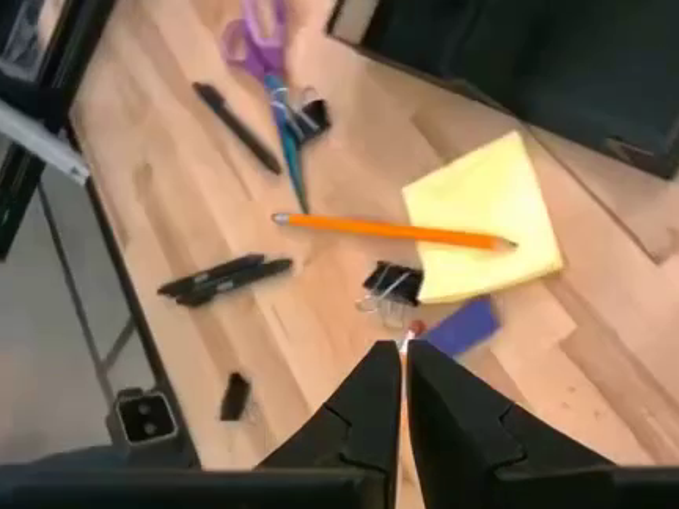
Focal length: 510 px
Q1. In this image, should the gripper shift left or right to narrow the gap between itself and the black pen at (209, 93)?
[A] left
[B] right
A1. [A]

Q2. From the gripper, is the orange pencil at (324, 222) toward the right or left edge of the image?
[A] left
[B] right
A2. [A]

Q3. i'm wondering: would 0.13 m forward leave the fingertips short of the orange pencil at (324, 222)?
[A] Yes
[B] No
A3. [A]

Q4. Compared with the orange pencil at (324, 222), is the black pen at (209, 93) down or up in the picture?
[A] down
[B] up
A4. [B]

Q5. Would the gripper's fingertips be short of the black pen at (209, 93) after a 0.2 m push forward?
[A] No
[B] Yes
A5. [B]

